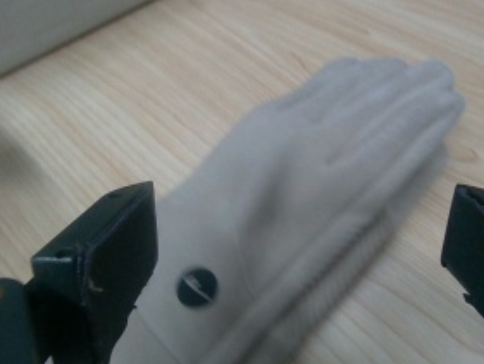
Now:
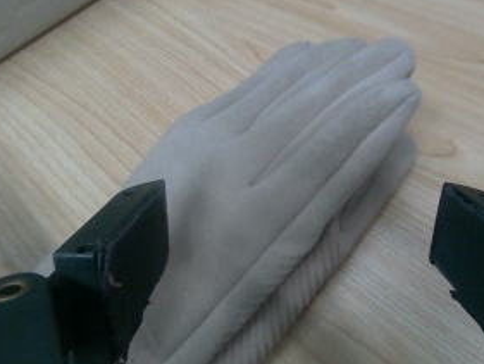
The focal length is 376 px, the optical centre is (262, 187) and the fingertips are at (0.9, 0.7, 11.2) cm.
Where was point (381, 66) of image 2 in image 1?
[429, 79]
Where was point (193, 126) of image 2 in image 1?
[271, 115]
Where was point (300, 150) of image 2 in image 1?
[371, 138]
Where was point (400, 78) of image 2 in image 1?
[446, 89]
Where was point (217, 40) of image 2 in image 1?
[266, 50]
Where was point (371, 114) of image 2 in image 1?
[427, 115]
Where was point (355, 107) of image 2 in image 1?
[413, 109]
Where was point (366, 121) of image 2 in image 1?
[423, 120]
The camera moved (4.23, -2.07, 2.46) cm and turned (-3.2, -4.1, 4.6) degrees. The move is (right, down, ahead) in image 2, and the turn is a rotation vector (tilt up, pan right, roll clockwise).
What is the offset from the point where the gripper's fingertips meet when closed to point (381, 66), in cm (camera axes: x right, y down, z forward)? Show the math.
In image 1: (429, 79)
Lens distortion: small
Without the rotation = (429, 79) rotated by (3.2, 4.1, -4.6) degrees = (455, 37)
Parallax in x = 455 − 381 = 74 px
Pixels from centre = 455 − 262 = 193 px
Depth = (focal length × move right − pixels from centre × move ahead) ÷ parallax = (376 × 4.23 − 193 × 2.46) ÷ 74 = (1590.48 − 474.78) ÷ 74 = 1115.7 ÷ 74 = 15.1 cm
Right of the camera = (x − centre x) × depth ÷ focal length = (381 − 262) × 15.1 ÷ 376 = 4.8 cm
Down from the camera = (y − centre y) × depth ÷ focal length = (66 − 187) × 15.1 ÷ 376 = -4.9 cm
From the fingertips = (right, down, depth) − fingertips = (4.8, -4.9, 15.1) − (0.9, 0.7, 11.2) = (3.9, -5.6, 3.9) cm
If I closed now, would that point be between the fingertips? no
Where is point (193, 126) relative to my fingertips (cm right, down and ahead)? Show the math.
In image 1: (271, 115)
Lens distortion: small
Without the rotation = (271, 115) rotated by (3.2, 4.1, -4.6) degrees = (292, 91)
Parallax in x = 292 − 193 = 99 px
Pixels from centre = 292 − 262 = 30 px
Depth = (focal length × move right − pixels from centre × move ahead) ÷ parallax = (376 × 4.23 − 30 × 2.46) ÷ 99 = (1590.48 − 73.8) ÷ 99 = 1516.68 ÷ 99 = 15.3 cm
Right of the camera = (x − centre x) × depth ÷ focal length = (193 − 262) × 15.3 ÷ 376 = -2.8 cm
Down from the camera = (y − centre y) × depth ÷ focal length = (126 − 187) × 15.3 ÷ 376 = -2.5 cm
From the fingertips = (right, down, depth) − fingertips = (-2.8, -2.5, 15.3) − (0.9, 0.7, 11.2) = (-3.7, -3.2, 4.1) cm
If I closed now, would that point be between the fingertips? no
